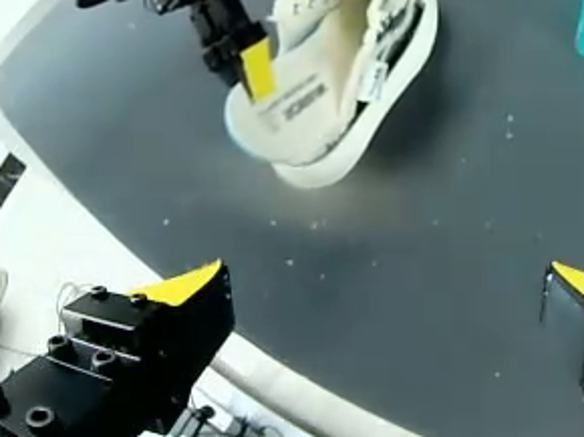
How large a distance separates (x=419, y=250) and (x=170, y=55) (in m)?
0.356

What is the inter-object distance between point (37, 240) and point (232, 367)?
91.0cm

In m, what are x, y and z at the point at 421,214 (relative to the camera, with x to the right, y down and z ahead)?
(0.101, -0.002, 0.324)

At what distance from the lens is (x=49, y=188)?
1.473m

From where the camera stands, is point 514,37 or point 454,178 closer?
point 454,178

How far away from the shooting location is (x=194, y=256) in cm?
36.1

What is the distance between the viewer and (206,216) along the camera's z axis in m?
0.371

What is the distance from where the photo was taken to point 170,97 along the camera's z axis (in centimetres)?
43.7

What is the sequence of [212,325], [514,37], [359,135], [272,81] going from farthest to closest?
[514,37] → [359,135] → [272,81] → [212,325]

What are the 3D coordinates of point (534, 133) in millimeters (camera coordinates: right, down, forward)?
(209, -68, 321)

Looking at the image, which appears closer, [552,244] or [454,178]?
[552,244]

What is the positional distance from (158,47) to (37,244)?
1253mm

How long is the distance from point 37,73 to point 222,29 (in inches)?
17.79

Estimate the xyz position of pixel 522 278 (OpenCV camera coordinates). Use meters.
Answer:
(0.168, 0.052, 0.285)

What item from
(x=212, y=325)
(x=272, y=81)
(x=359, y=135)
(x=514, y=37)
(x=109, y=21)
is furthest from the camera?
(x=109, y=21)

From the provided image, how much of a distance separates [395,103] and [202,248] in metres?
0.215

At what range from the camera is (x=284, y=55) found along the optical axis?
0.301 metres

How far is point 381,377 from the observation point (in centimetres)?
29.1

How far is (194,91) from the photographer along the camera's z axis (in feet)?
1.414

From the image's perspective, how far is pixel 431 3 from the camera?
0.357m

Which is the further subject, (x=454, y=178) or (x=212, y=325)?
(x=454, y=178)

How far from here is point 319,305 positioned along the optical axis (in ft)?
1.051

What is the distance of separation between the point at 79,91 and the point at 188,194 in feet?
0.804
